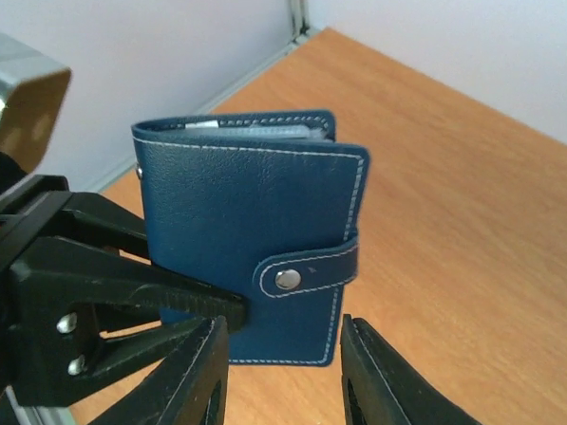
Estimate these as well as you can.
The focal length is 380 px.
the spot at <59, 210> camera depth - 6 in
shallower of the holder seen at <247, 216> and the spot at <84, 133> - The holder seen at <247, 216>
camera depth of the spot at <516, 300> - 17 in
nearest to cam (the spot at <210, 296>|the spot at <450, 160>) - The spot at <210, 296>
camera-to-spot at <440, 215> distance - 19 in
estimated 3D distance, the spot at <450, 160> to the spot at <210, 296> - 19 in
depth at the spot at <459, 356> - 16 in
